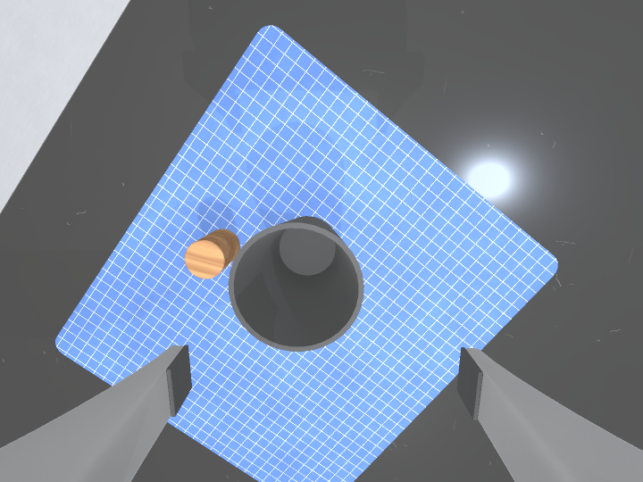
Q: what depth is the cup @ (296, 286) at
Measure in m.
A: 0.274 m from the camera.
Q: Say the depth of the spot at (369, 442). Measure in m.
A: I'd say 0.332 m.
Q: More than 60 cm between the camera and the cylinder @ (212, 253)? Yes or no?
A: no
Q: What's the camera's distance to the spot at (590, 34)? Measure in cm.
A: Approximately 25.6 cm.
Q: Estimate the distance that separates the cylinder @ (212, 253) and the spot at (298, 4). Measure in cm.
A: Looks like 19.0 cm.
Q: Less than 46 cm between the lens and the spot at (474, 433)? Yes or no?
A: yes
